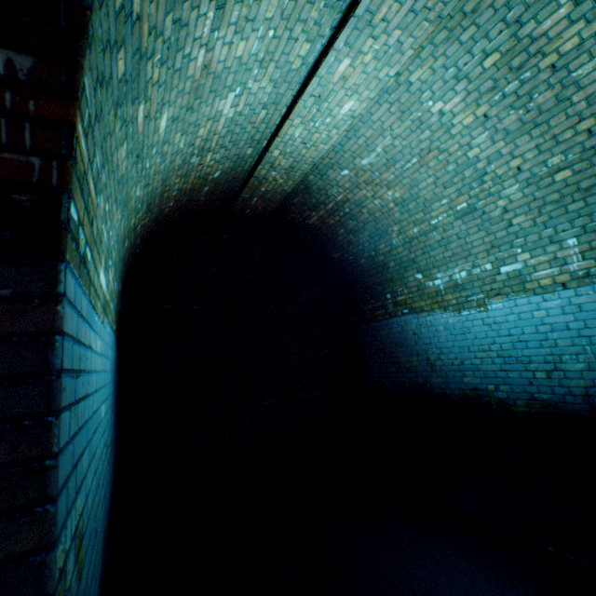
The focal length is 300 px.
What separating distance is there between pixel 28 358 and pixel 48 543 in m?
0.40

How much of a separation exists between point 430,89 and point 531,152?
4.42 feet

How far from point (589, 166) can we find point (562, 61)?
1.05 metres

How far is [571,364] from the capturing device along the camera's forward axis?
344 centimetres

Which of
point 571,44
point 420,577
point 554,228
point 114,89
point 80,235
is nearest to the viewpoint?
point 80,235

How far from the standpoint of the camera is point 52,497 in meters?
0.66

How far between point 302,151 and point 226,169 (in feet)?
3.74

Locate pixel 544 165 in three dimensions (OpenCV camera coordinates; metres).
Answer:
(2.79, -1.50, 3.37)

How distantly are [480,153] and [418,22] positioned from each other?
67.0 inches

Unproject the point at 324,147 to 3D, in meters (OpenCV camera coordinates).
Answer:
(0.38, -2.13, 4.21)

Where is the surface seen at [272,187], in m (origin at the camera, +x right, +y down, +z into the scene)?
(-0.44, -1.87, 5.06)

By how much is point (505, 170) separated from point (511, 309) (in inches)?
69.4

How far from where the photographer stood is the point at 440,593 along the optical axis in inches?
91.1

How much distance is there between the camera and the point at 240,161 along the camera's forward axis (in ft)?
14.4

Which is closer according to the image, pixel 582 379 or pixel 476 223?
pixel 582 379

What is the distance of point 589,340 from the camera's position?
130 inches

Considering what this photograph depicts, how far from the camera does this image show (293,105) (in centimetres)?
347

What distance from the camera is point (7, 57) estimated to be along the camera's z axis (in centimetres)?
75

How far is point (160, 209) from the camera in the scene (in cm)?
403

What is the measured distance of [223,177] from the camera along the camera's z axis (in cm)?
462

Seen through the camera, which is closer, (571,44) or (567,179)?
(571,44)

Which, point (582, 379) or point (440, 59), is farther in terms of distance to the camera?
point (582, 379)

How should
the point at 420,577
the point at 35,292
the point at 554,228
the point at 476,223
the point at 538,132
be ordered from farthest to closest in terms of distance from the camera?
the point at 476,223, the point at 554,228, the point at 538,132, the point at 420,577, the point at 35,292
